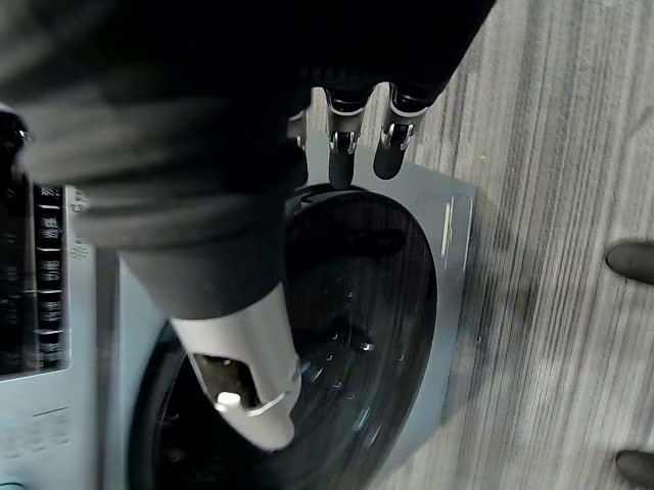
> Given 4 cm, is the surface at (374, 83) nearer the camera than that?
no
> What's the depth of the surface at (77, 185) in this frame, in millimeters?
67 mm
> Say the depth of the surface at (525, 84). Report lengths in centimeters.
62.2 cm
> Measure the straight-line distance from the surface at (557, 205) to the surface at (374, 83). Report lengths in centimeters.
68.3 cm
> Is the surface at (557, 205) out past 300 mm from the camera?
yes
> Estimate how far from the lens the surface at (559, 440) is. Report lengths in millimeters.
623 mm
